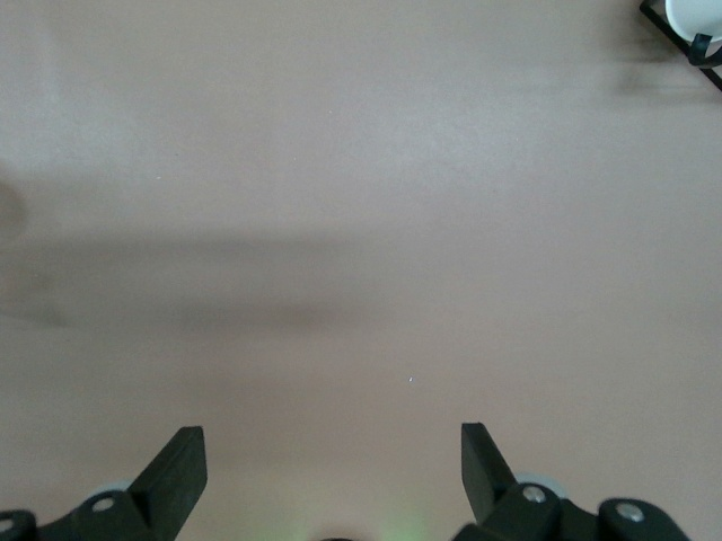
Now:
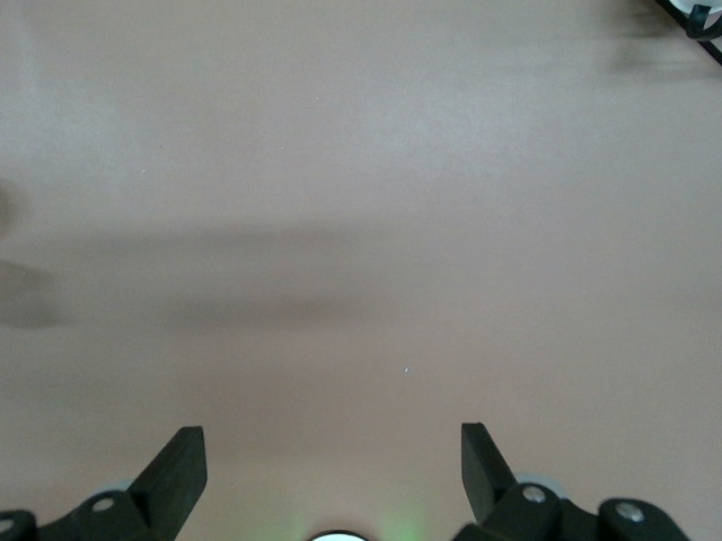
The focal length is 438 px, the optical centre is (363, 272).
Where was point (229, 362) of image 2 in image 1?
[236, 367]
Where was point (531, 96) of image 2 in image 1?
[538, 115]
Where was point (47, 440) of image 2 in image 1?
[52, 441]
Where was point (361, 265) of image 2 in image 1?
[369, 275]
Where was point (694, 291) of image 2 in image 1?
[692, 308]
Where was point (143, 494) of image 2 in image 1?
on the gripper
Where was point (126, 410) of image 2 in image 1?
[132, 413]
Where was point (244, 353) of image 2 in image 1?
[250, 359]
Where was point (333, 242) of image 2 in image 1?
[342, 252]
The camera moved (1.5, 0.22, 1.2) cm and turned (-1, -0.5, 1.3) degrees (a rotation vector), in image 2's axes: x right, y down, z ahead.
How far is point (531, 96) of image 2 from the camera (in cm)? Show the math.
Same point in image 1: (538, 115)
Lens distortion: small
With the camera's turn undone = (538, 115) rotated by (1, 0.5, -1.3) degrees = (540, 102)
Shift in x = 540 - 531 = 9 px, too small to triangulate
Depth ≈ 52.1 cm
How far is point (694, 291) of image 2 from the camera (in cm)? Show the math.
Same point in image 1: (692, 308)
Lens distortion: small
With the camera's turn undone = (692, 308) rotated by (1, 0.5, -1.3) degrees = (698, 293)
Shift in x = 698 - 694 = 4 px, too small to triangulate
Depth ≈ 57.2 cm
